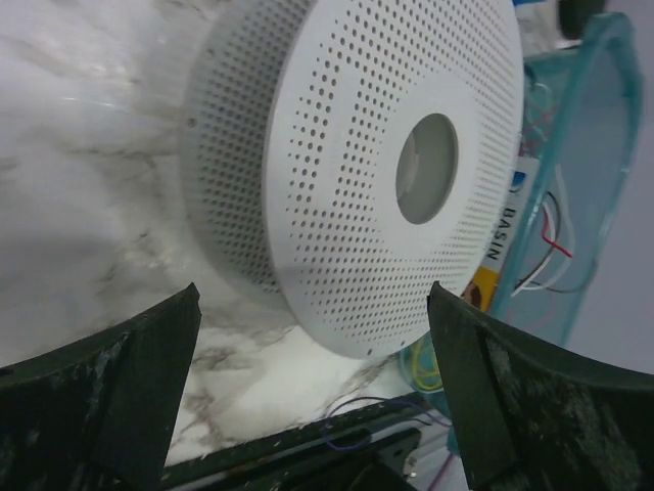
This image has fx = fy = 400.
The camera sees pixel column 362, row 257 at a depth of 17.8 cm.
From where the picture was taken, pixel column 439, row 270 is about 23.3 cm away.
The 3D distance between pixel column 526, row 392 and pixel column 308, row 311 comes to 9.8 cm.
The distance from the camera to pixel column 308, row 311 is 16.3 cm.
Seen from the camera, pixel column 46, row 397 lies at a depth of 7.0 cm.
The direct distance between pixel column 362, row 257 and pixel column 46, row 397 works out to 12.8 cm.
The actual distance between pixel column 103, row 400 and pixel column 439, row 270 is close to 18.6 cm.
